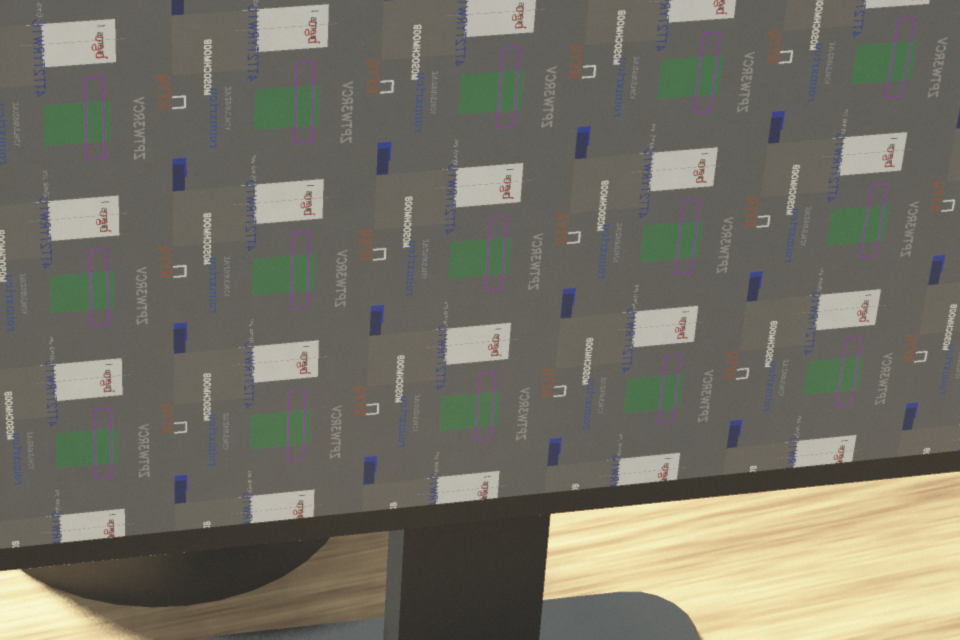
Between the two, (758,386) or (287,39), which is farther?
(758,386)

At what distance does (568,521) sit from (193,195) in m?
0.373

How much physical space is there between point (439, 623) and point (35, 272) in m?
0.238

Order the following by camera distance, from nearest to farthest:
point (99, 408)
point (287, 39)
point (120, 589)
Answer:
point (287, 39), point (99, 408), point (120, 589)

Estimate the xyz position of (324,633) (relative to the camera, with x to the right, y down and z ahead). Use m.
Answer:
(-0.063, 0.127, 1.257)

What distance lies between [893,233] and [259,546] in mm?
327

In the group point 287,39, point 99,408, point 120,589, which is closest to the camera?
point 287,39

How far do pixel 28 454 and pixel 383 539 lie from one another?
11.25 inches

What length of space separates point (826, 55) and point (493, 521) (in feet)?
0.735

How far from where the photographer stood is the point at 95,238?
101.1 centimetres

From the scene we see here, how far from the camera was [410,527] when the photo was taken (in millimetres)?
1120

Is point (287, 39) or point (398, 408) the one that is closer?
point (287, 39)

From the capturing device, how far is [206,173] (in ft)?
3.296

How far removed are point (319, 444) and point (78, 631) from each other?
224mm

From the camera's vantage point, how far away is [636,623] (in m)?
1.272

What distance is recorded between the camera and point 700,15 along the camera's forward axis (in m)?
1.008

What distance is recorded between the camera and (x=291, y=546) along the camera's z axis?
1290 mm

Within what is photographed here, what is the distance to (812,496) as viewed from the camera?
1.356 metres

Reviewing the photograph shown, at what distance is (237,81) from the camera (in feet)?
3.233

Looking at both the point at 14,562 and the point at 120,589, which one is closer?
the point at 14,562

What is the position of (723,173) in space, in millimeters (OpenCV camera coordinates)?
(82, -49, 1050)

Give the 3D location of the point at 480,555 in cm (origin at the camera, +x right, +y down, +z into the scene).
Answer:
(0.0, 8.7, 114.9)

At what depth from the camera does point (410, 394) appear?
1.081 m
